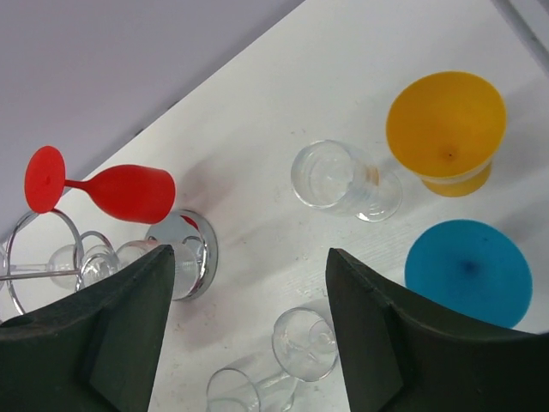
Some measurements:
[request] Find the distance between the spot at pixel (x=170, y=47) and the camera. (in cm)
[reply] 53.3 centimeters
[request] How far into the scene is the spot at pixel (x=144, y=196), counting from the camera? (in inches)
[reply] 19.1 inches
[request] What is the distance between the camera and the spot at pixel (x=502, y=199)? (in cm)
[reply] 40.9 centimeters
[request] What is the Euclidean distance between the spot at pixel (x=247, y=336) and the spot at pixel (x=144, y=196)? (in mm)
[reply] 247 millimeters
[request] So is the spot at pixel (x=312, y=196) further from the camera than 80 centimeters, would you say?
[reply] No
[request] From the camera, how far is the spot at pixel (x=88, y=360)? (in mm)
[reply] 71 millimeters
